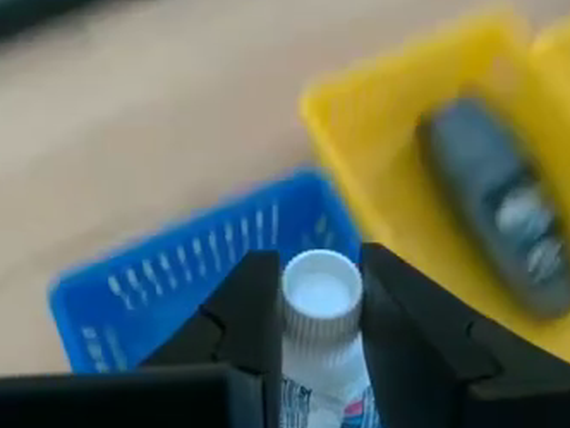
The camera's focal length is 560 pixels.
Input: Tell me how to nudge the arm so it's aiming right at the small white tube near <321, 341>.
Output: left: 0.2 cm, down: 0.2 cm
